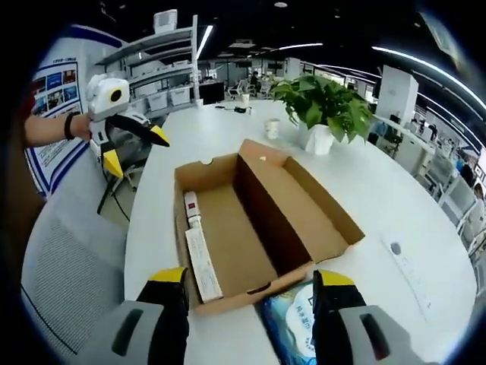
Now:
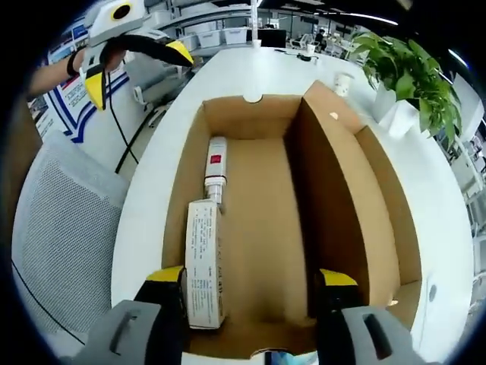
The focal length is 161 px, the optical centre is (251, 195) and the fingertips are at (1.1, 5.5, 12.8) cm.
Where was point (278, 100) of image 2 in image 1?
[223, 159]
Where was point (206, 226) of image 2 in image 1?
[199, 240]
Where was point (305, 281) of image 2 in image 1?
[270, 262]
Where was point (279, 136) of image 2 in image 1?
[229, 182]
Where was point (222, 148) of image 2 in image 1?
[193, 198]
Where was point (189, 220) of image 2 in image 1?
[188, 240]
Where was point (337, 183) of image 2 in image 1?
[272, 207]
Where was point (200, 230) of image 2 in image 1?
[196, 243]
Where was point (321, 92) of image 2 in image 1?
[250, 146]
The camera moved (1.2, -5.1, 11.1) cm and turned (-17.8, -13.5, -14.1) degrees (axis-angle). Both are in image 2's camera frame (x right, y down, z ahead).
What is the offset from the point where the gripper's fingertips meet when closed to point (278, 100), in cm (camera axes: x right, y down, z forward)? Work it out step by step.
Same point in image 1: (223, 159)
Lens distortion: too large to triangulate
Estimated depth ≈ 20.7 cm
Right of the camera ≈ 4.1 cm
Down from the camera ≈ -14.2 cm
Offset = (right, down, depth) − fingertips = (4.1, -14.2, 20.7) − (1.1, 5.5, 12.8) = (3.0, -19.7, 7.9) cm
If I closed now, would that point be between the fingertips? no
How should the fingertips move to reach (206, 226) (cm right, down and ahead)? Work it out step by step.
Same point in image 1: (199, 240)
Lens distortion: small
Without the rotation = (199, 240) rotated by (17.8, 13.5, 14.1) degrees = (237, 180)
Shift in y = 180 − 226 = -46 px
Pixels from centre = 180 − 195 = -15 px
Depth = (focal length × move down − pixels from centre × move ahead) ÷ shift = (161 × (-5.1) − (-15) × 11.1) ÷ (-46) = (-821.1 − (-166.5)) ÷ (-46) = -654.6 ÷ (-46) = 14.2 cm
Right of the camera ≈ -4.1 cm
Down from the camera ≈ 2.9 cm
Offset = (right, down, depth) − fingertips = (-4.1, 2.9, 14.2) − (1.1, 5.5, 12.8) = (-5.2, -2.6, 1.4) cm
If I closed now, would that point be between the fingertips? no
